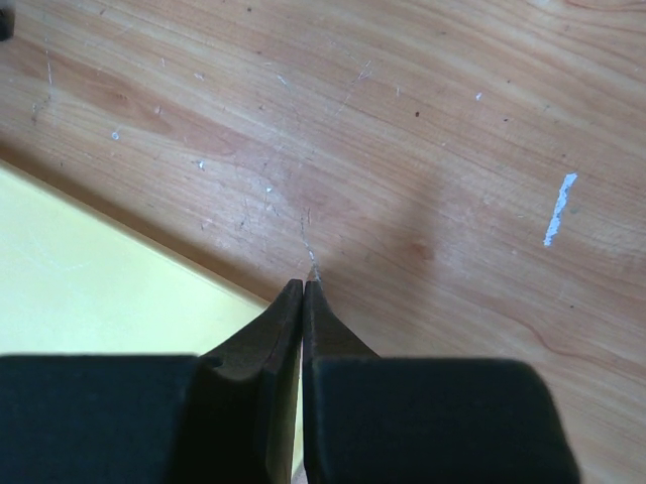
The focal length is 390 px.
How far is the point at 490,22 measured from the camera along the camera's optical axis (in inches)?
4.94

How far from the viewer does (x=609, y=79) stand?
123mm

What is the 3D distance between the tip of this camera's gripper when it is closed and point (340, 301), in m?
0.018

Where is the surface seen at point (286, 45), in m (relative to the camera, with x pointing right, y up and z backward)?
(-0.012, 0.069, -0.140)

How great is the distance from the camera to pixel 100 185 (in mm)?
167

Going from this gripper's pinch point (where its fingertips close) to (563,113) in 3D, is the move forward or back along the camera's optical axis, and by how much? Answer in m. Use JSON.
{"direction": "back", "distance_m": 0.022}

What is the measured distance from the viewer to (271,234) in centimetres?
15.7

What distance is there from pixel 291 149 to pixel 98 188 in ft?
0.288

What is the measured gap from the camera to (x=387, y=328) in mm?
156

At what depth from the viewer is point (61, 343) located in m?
0.196

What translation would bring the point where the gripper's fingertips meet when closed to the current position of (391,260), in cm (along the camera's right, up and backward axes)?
(3.4, 1.1, -0.1)

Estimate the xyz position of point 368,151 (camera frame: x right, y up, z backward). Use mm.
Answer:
(18, 32, -142)

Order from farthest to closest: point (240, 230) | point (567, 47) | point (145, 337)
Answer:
point (145, 337) → point (240, 230) → point (567, 47)

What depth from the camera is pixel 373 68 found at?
136 millimetres

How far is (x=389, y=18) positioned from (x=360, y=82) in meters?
0.022

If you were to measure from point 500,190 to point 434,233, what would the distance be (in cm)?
2.7

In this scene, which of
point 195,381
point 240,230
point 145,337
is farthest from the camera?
point 145,337

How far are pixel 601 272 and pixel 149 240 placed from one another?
175mm

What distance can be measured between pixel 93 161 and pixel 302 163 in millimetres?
92

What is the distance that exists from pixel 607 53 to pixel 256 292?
0.147 meters

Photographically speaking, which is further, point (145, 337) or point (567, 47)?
point (145, 337)

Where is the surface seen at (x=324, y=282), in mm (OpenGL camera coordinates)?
(2, -17, -157)

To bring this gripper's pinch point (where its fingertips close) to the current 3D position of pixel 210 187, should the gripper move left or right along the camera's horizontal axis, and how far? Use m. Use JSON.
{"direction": "left", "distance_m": 0.038}

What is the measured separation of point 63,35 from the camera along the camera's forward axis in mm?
156

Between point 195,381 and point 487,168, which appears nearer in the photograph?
point 195,381

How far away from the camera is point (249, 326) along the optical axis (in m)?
0.097

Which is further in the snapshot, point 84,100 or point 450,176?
point 84,100
